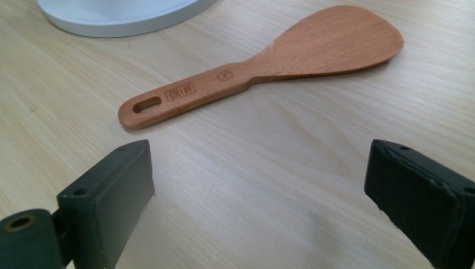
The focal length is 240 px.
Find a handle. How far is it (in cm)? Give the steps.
Location: (160, 103)
Opposite edges: (119, 118), (250, 73)
Size in the image = sqrt((250 - 119)^2 + (118 - 73)^2) = 139 px
Real size: about 9.4 cm
Depth = focal length * real size / size in the image = 240 * 9.4 / 139 = 16.2 cm
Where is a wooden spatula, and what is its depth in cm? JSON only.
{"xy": [342, 40], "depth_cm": 19.0}
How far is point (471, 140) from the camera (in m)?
0.15
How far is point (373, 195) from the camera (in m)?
0.09
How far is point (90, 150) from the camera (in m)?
0.15
